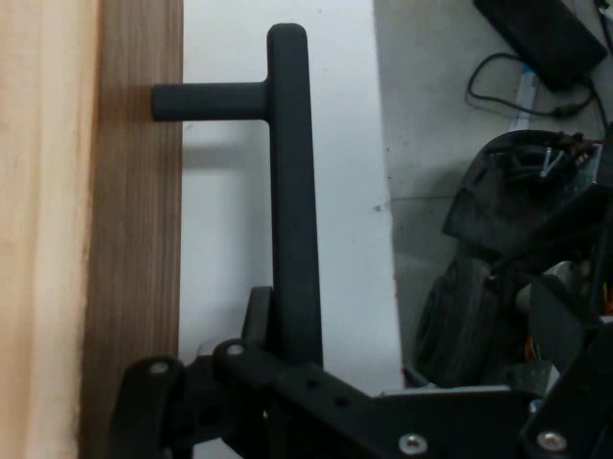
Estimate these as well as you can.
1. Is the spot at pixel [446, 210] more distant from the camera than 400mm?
Yes.
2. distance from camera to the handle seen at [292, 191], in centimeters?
17.4cm.
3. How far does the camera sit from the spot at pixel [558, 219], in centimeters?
62.7cm.
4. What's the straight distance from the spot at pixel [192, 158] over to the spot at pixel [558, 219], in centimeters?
48.4cm.
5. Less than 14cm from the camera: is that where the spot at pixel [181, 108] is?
No.
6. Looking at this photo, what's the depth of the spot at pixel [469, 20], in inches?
36.5in.
